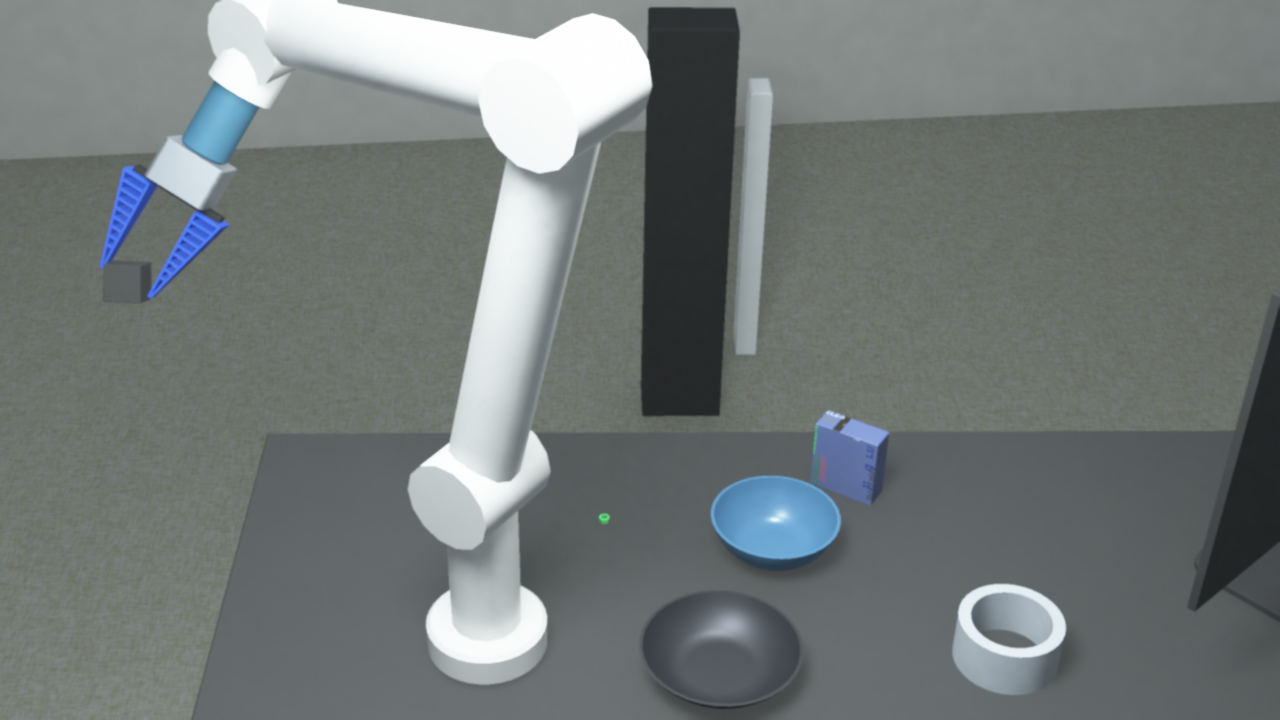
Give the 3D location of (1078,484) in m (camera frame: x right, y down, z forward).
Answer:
(0.474, 0.134, 1.787)

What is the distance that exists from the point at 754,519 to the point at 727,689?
241 mm

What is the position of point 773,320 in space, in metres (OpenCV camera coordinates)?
(0.281, -0.083, 3.488)

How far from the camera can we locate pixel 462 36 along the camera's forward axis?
1.269 metres

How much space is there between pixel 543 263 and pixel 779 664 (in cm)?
49.7

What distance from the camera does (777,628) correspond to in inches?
61.56

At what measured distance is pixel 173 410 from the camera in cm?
318.9

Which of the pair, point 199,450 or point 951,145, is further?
point 951,145

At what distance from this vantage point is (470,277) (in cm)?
361.2

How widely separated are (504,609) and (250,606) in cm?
27.3

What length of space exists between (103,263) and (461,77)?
551 millimetres

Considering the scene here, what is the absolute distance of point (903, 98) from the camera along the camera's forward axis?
426.6cm

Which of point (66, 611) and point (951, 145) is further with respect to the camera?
point (951, 145)

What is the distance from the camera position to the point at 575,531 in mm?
1709

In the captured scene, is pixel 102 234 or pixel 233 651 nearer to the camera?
pixel 233 651

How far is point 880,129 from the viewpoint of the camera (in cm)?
424.4

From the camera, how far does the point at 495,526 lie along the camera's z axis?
142.8 cm
